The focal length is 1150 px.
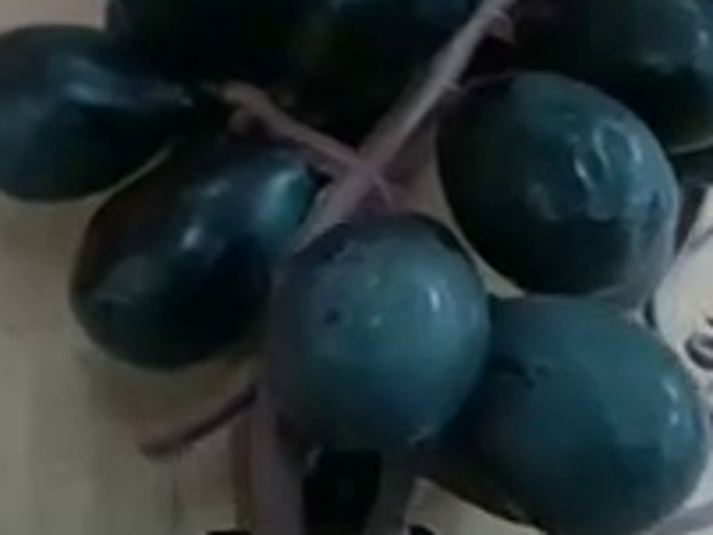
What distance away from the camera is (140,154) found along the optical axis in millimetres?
115

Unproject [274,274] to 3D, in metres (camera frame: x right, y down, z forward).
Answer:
(-0.008, 0.001, 0.109)

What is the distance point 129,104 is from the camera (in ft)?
0.37

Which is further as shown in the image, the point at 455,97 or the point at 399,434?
the point at 455,97

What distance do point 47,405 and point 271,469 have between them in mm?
26

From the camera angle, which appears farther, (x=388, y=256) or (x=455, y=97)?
(x=455, y=97)

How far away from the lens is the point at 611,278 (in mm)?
116

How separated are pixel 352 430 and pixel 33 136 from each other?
4.2cm

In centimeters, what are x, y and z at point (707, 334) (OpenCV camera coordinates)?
(4.3, 0.9, 14.8)

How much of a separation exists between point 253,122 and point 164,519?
0.135 feet

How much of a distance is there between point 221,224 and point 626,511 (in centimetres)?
4.4

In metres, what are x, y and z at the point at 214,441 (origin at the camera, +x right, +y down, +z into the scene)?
(-0.015, 0.019, 0.122)

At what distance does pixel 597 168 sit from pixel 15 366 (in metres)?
0.06

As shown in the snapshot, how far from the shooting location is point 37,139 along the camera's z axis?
0.11 meters

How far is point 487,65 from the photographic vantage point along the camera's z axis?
13.0cm

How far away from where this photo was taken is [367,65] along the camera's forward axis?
11.6 cm

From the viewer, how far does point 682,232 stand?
149 mm

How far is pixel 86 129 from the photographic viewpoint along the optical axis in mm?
111

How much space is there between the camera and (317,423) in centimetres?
9.9
